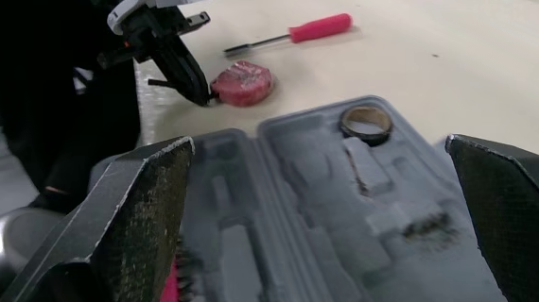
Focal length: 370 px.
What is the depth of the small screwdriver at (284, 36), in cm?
47.7
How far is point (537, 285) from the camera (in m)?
0.07
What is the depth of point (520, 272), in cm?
7.1
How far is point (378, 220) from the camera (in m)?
0.24
